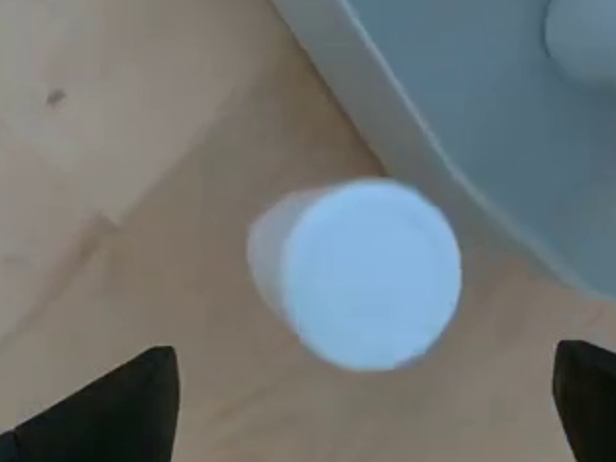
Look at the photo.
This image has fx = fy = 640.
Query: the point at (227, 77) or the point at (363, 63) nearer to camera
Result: the point at (363, 63)
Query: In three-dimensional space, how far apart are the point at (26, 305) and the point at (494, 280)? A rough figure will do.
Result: ~15 cm
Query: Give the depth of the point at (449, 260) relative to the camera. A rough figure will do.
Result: ~13 cm
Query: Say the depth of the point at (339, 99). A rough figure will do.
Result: ~20 cm
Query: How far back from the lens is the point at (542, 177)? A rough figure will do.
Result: ~21 cm
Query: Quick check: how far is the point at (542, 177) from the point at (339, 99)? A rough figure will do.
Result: ~7 cm
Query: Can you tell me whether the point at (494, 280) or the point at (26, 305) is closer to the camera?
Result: the point at (26, 305)
